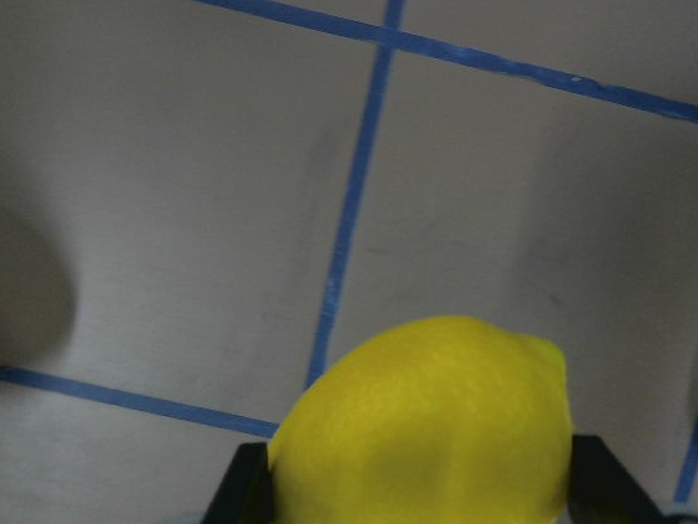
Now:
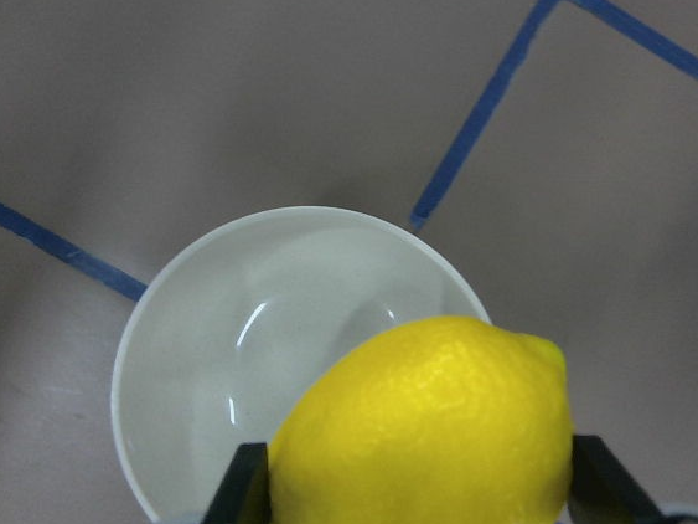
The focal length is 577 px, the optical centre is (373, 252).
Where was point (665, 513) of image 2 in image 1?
on the gripper
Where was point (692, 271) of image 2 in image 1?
[170, 146]
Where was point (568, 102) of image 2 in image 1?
[8, 34]
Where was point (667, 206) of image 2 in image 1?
[127, 96]
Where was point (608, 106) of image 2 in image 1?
[43, 26]
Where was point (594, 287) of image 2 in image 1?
[90, 186]
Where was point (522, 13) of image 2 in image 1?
out of view
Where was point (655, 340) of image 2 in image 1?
[160, 215]
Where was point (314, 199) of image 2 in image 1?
out of view
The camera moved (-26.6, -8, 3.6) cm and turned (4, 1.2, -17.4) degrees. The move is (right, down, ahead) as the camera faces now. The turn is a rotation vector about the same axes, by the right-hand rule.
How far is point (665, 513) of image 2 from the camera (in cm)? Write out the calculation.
Same point in image 1: it moves with the camera, so can't triangulate
Depth by eye ≈ 11.2 cm
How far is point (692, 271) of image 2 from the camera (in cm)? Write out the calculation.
Same point in image 1: (170, 146)
Lens distortion: small
With the camera's turn undone = (170, 146) rotated by (-4, -1.2, 17.4) degrees = (194, 129)
Disparity in x = 194 - 692 = -498 px
Pixels from centre = 194 - 373 = -179 px
Depth = (focal length * move right - pixels from centre * move ahead) / disparity = (577 * (-26.6) - (-179) * 3.6) / (-498) = (-15348.2 - (-644.4)) / (-498) = -14703.8 / (-498) = 29.5 cm
